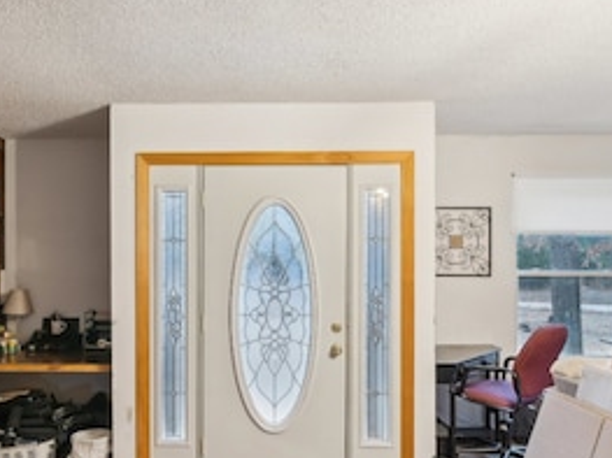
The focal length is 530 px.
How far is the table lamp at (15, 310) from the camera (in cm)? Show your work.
Edges: (16, 286), (16, 335)
True size ≈ 37.0 cm
Apparent size = 335 - 286 = 49 px
Depth = focal length * true size / apparent size = 530 * 37.0 / 49 = 400.2 cm
